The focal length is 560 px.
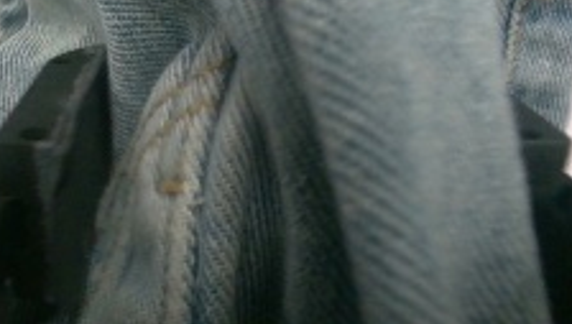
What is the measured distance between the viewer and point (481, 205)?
66mm

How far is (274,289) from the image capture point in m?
0.075

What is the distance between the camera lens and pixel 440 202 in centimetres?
6.2

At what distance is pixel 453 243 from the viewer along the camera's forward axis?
0.063 meters

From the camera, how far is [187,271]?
0.070 m

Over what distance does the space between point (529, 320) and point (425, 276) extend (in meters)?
0.016

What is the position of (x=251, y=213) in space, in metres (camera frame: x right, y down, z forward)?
(-0.005, 0.007, 0.073)

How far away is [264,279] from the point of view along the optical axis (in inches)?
2.93

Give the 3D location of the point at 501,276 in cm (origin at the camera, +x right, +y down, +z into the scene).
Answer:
(2.4, 1.3, 6.6)

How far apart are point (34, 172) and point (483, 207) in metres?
0.056

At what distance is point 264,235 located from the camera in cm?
7.3

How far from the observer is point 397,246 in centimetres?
6.0

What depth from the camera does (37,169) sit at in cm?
7.0

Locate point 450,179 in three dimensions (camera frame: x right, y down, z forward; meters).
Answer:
(0.018, 0.002, 0.064)
